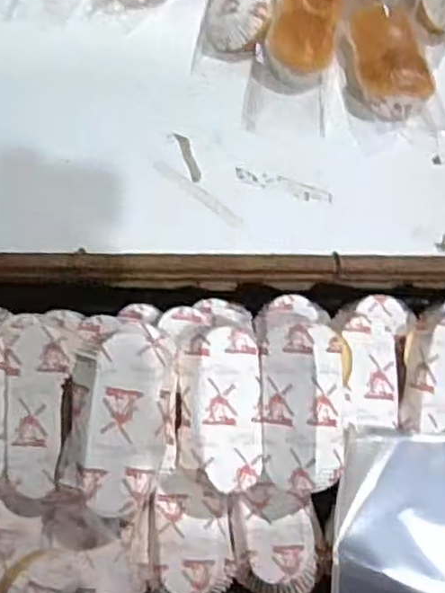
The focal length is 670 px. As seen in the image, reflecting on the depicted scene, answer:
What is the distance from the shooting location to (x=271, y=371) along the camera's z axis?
561mm

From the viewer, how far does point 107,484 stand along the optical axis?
19.52 inches

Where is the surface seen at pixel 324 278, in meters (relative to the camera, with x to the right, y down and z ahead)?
(0.097, -0.017, 0.632)

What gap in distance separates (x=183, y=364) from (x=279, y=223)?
0.588 feet

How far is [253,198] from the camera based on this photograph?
2.216ft

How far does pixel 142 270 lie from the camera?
2.157 ft

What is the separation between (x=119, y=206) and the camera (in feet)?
2.22

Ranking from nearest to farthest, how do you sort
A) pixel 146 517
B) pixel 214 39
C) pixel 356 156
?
pixel 146 517 → pixel 356 156 → pixel 214 39

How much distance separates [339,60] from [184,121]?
0.621ft

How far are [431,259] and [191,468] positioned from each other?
0.29 m

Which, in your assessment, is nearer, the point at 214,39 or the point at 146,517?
the point at 146,517

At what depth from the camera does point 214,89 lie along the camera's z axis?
0.75 meters

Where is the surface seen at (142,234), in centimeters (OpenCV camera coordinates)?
(-7.7, -6.0, 66.1)

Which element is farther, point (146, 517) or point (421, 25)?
point (421, 25)

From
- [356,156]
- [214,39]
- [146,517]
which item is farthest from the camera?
[214,39]

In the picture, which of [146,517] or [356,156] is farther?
[356,156]

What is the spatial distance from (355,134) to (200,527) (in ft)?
1.40

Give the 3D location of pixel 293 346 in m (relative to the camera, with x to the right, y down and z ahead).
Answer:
(0.059, 0.042, 0.552)

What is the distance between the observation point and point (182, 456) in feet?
1.87

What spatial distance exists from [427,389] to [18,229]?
1.379 feet

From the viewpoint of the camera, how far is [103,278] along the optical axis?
2.153 ft

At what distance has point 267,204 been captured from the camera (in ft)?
2.20

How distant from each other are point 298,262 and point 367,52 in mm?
262
